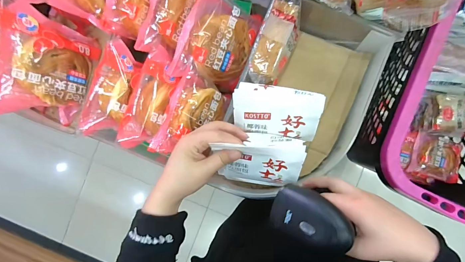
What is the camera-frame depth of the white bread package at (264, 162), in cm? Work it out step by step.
Edges: (211, 150), (306, 153)
Actual span across the line of sight ≈ 12.5 cm
Span in pixels = √((306 - 211)² + (153 - 150)²) = 95 px
Focal length ≈ 260 px
Distance from the camera = focal length · actual span / span in pixels = 260 · 12.5 / 95 = 34.2 cm
